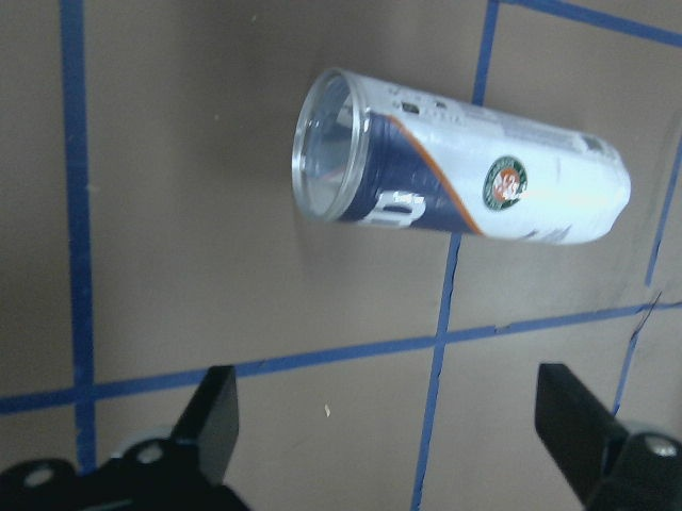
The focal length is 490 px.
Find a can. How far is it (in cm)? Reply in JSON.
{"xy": [389, 154], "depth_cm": 23.7}
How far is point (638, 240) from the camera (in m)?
0.461
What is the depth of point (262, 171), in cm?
28.7
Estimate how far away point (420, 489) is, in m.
0.396
